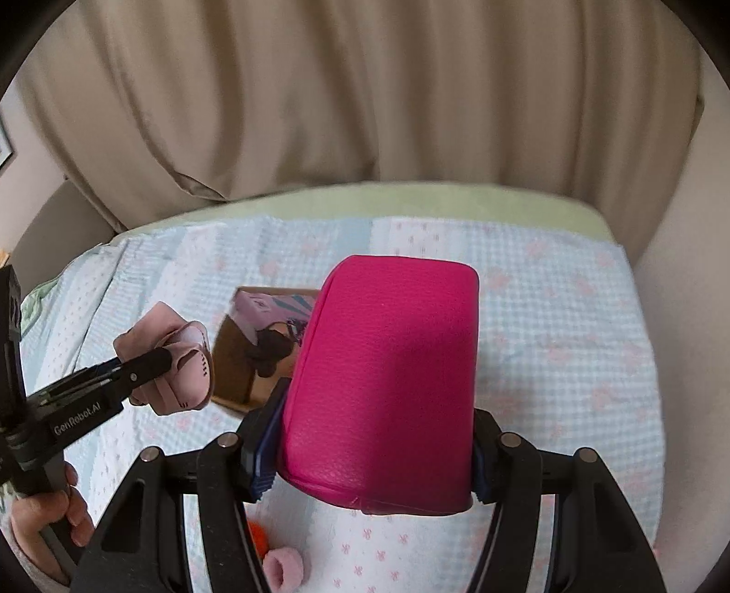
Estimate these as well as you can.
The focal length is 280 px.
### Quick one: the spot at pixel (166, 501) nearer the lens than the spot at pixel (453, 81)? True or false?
True.

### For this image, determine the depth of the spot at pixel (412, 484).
6.7 centimetres.

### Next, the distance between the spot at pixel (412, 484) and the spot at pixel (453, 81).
63.2 centimetres.

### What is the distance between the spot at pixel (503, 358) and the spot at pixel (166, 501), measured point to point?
37.8 centimetres.

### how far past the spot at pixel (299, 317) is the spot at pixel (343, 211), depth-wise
17.3 centimetres.

